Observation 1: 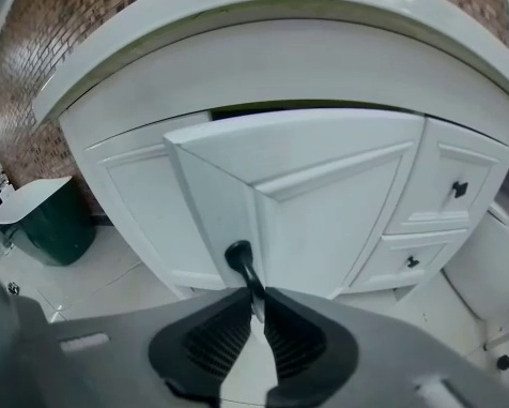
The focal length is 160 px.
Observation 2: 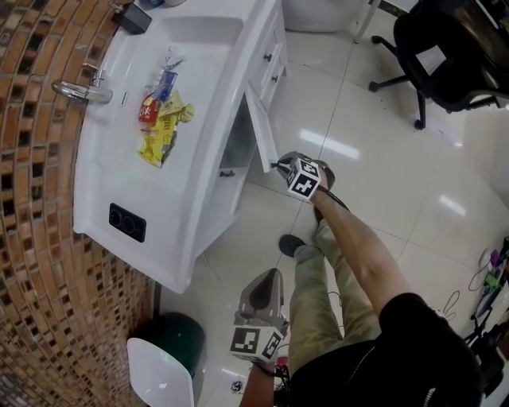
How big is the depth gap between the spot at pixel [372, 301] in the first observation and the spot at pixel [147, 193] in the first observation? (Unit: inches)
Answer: 9.0 inches.
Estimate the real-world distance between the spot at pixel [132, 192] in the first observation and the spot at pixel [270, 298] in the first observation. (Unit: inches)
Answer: 12.8 inches.
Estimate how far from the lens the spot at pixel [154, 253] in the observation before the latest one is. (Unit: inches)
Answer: 16.1 inches.
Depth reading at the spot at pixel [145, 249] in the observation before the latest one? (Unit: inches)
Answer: 15.9 inches.
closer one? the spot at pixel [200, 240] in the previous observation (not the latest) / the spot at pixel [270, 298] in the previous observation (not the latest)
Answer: The spot at pixel [270, 298] in the previous observation (not the latest).
